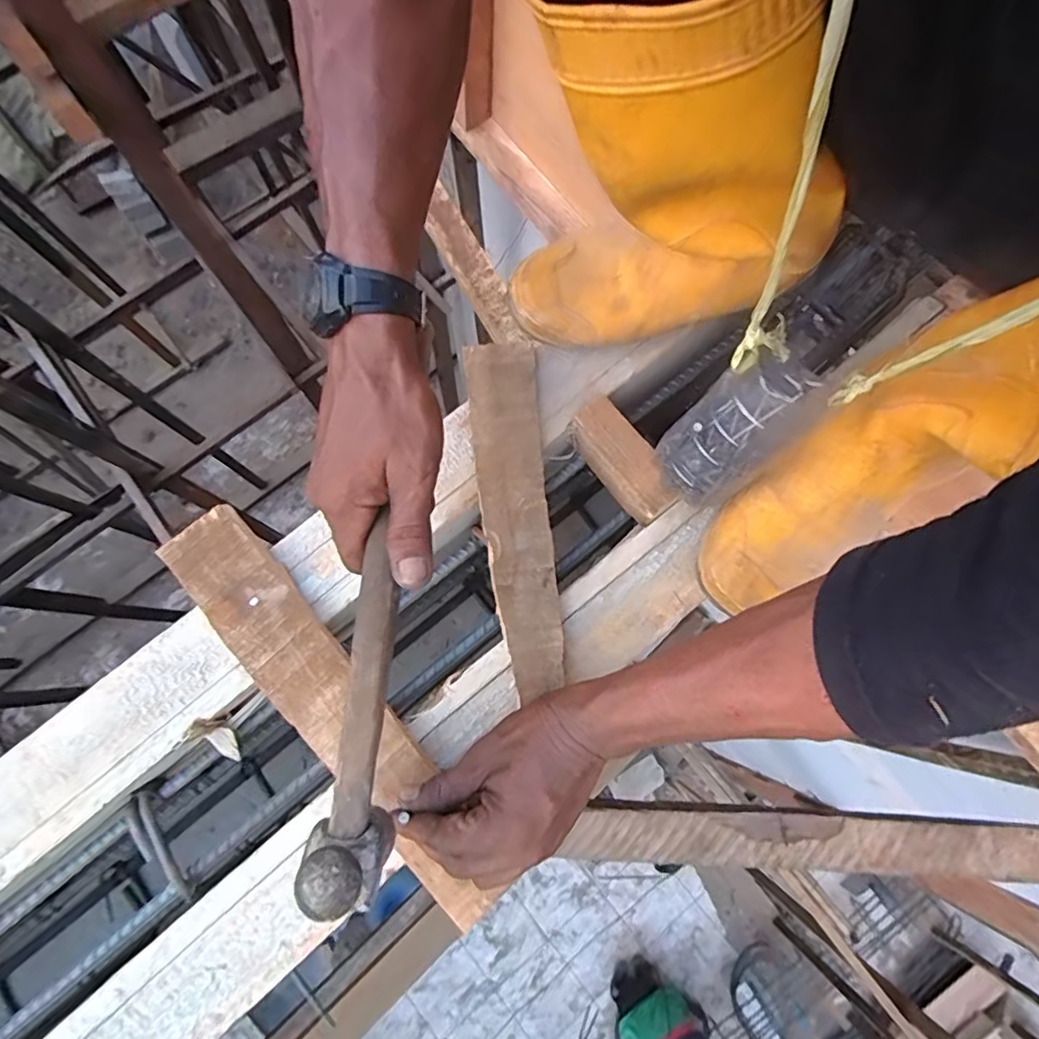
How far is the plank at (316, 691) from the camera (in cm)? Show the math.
Edges: (192, 522), (485, 911)
True span ~ 34.1 cm
Span in pixels = sqrt((485 - 192)**2 + (911 - 522)**2) = 487 px
Focal length ~ 580 px
Distance = focal length * true span / span in pixels = 580 * 34.1 / 487 = 40.6 cm
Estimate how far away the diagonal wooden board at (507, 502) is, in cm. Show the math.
Edges: (498, 344), (535, 700)
True span ~ 26.9 cm
Span in pixels = sqrt((535 - 498)**2 + (700 - 344)**2) = 358 px
Distance = focal length * true span / span in pixels = 580 * 26.9 / 358 = 43.6 cm
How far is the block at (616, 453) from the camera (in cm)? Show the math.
Edges: (581, 408), (663, 512)
True span ~ 10.7 cm
Span in pixels = sqrt((663 - 581)**2 + (512 - 408)**2) = 132 px
Distance = focal length * true span / span in pixels = 580 * 10.7 / 132 = 47.0 cm
